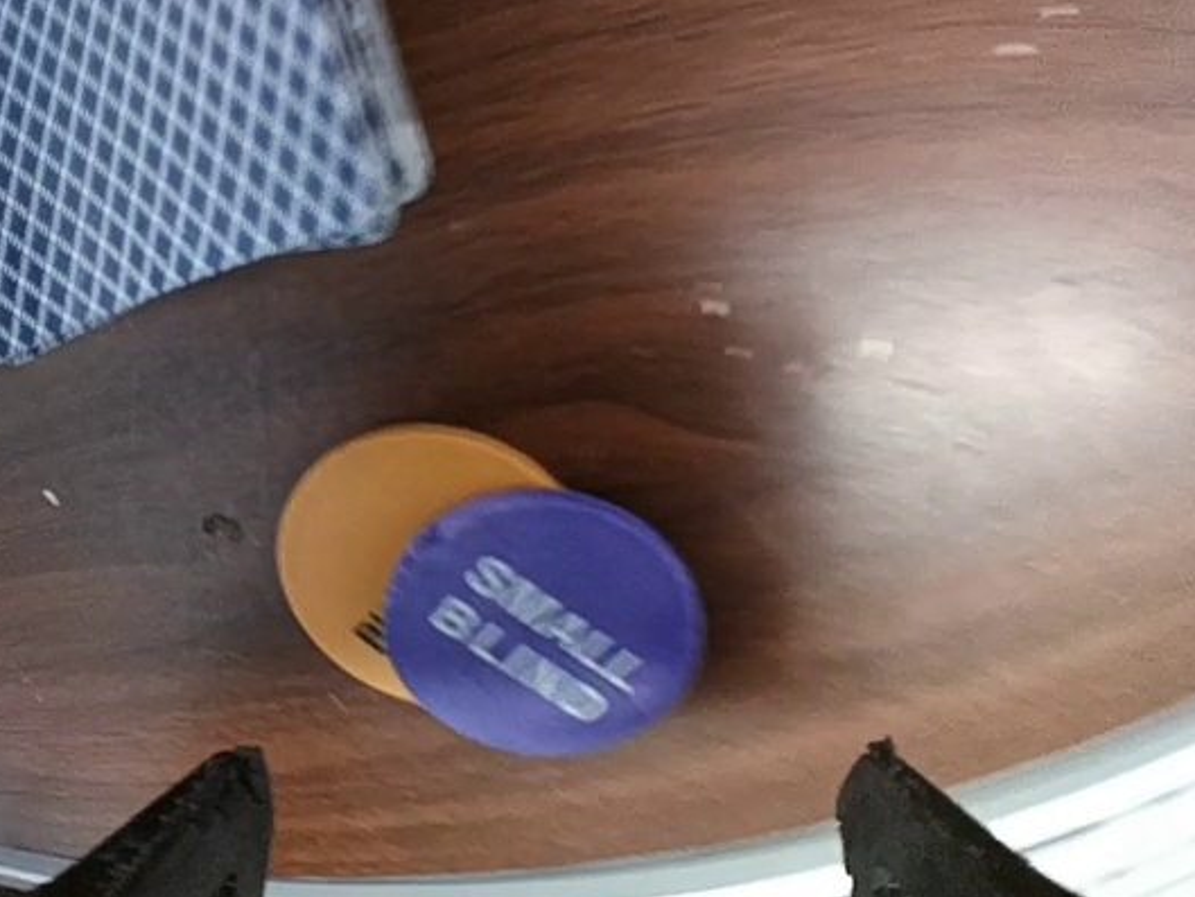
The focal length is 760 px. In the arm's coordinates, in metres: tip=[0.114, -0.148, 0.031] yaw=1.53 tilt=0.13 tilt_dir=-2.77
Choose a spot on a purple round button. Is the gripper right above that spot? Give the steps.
Purple round button: at (543, 615)
Where the gripper would land: (561, 725)
Error right in the picture ≈ -0.003 m
Error up in the picture ≈ 0.020 m
Picture right, in the arm's axes = (cos(yaw), sin(yaw)) = (cos(1.53), sin(1.53)) = (0.041, 0.999)
Picture up, in the arm's axes = (-sin(yaw), cos(yaw)) = (-0.999, 0.041)
Move = error right × picture right + error up × picture up = -0.003 × (0.041, 0.999) + 0.020 × (-0.999, 0.041) = (-0.020, -0.002) m
New position = tip + move = (0.114, -0.148) + (-0.020, -0.002) = (0.094, -0.150) m
Distance to move = √((-0.020)² + (-0.002)²) = 0.02010 m
Lined up (within 0.02 m)? 0.02010 ≥ 0.02, so no
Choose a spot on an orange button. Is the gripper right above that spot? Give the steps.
Orange button: at (369, 498)
Where the gripper would land: (561, 725)
Error right in the picture ≈ -0.027 m
Error up in the picture ≈ 0.035 m
Picture right, in the arm's axes = (cos(yaw), sin(yaw)) = (cos(1.53), sin(1.53)) = (0.041, 0.999)
Picture up, in the arm's axes = (-sin(yaw), cos(yaw)) = (-0.999, 0.041)
Move = error right × picture right + error up × picture up = -0.027 × (0.041, 0.999) + 0.035 × (-0.999, 0.041) = (-0.036, -0.026) m
New position = tip + move = (0.114, -0.148) + (-0.036, -0.026) = (0.078, -0.174) m
Distance to move = √((-0.036)² + (-0.026)²) = 0.044 m
Lined up (within 0.02 m)? 0.044 ≥ 0.02, so no
